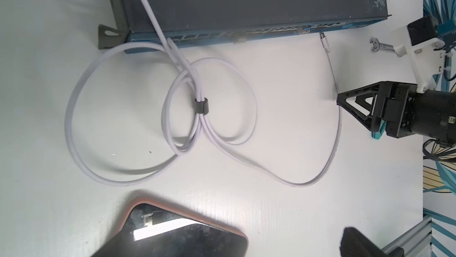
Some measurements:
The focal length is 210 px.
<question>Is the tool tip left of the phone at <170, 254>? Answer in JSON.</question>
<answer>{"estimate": false}</answer>
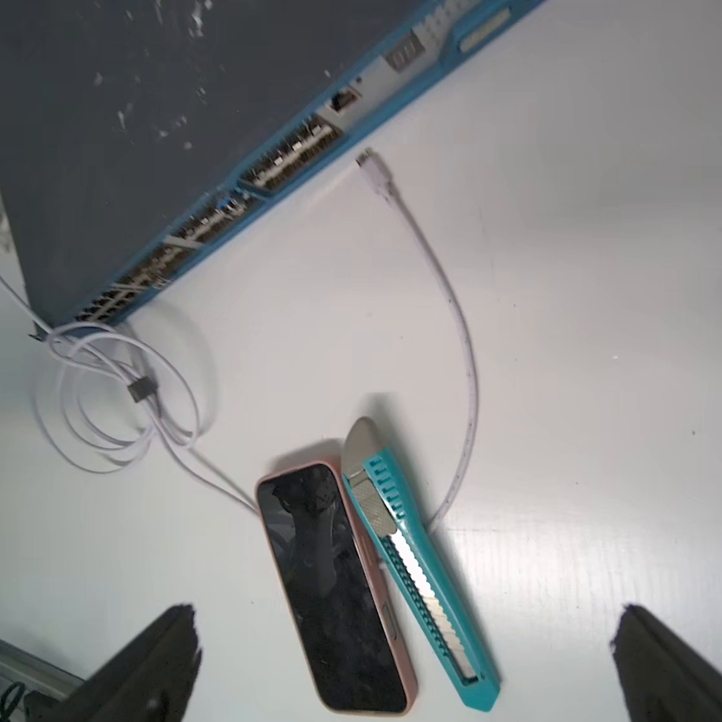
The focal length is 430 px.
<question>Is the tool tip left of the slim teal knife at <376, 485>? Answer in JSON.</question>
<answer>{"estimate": false}</answer>
